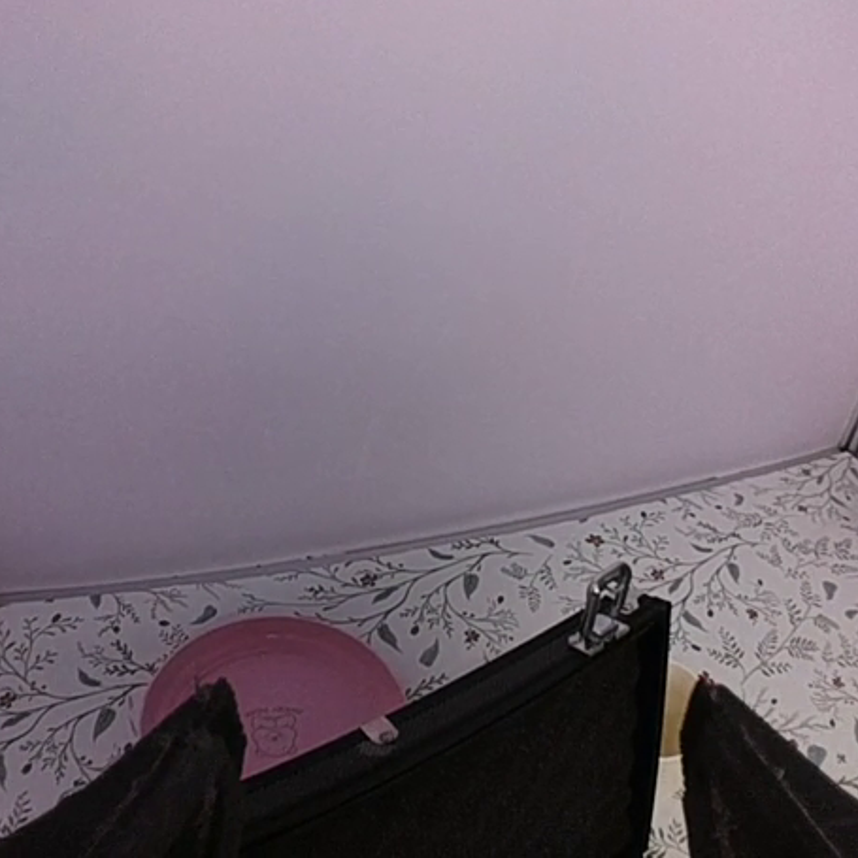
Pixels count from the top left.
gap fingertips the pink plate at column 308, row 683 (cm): 42.1
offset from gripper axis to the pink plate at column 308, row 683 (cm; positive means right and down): -12.0, 31.2
